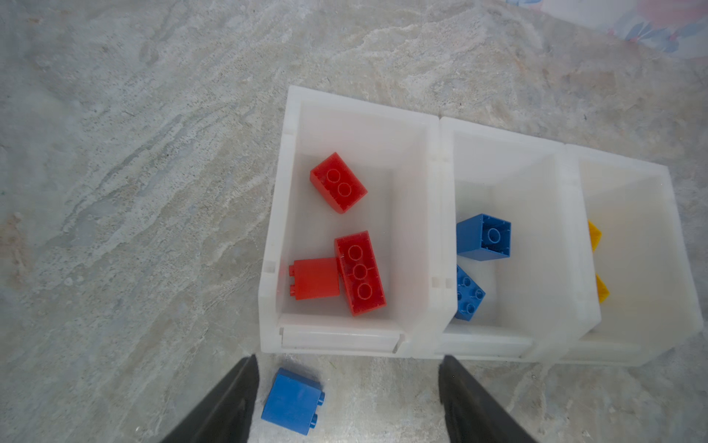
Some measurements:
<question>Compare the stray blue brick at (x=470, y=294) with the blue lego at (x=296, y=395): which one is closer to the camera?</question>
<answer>the blue lego</answer>
